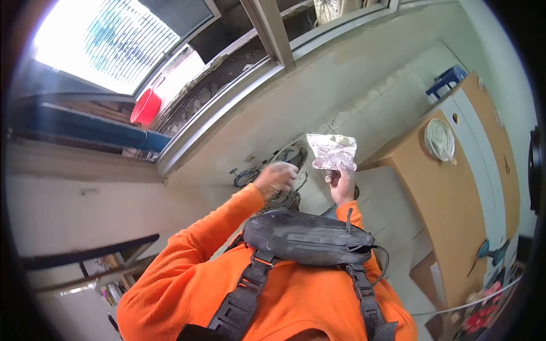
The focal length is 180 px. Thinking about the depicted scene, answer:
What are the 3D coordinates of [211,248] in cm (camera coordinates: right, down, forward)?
(-13.9, 17.2, 34.0)

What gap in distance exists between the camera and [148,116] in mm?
1553

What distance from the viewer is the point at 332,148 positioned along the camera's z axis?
1.711ft

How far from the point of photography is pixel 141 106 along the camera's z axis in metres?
1.599

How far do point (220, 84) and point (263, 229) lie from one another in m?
1.808

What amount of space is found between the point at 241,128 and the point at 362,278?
2.278ft

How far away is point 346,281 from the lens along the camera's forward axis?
0.220 metres

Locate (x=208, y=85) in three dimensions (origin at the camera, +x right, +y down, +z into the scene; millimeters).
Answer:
(-711, -914, 1634)

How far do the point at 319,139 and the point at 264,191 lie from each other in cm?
24.6

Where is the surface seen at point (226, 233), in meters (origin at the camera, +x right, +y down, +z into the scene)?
(-0.108, 0.144, 0.366)

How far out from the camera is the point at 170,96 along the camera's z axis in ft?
6.120

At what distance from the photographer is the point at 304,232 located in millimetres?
270

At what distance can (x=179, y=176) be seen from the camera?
0.678 m

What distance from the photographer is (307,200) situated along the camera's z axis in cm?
128.0

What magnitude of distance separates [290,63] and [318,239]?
1.902 ft

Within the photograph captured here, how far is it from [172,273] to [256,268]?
0.127 metres

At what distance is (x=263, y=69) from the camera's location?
1.891 feet
